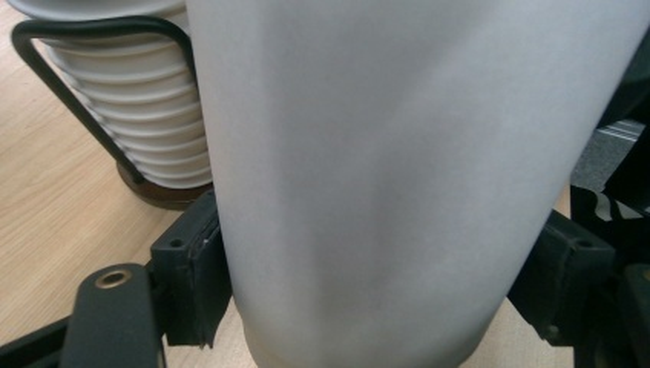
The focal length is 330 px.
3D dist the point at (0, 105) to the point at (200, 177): 8.2 inches
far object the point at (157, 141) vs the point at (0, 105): the point at (0, 105)
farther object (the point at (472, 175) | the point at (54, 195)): the point at (54, 195)
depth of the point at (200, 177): 8.5 inches
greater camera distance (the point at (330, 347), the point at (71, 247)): the point at (71, 247)
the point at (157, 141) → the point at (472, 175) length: 7.1 inches
